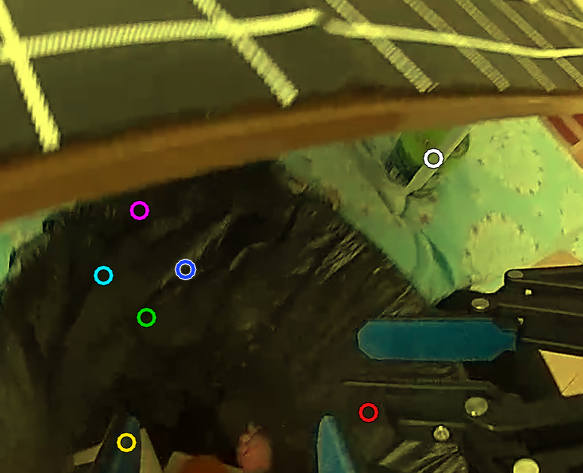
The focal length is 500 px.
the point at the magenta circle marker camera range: 19 centimeters
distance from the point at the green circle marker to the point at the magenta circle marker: 7 centimeters
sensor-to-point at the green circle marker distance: 23 centimeters
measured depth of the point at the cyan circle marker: 19 centimeters
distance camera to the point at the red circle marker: 15 centimeters
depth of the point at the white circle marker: 46 centimeters
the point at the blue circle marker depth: 22 centimeters
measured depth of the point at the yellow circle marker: 10 centimeters
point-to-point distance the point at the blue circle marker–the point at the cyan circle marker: 4 centimeters
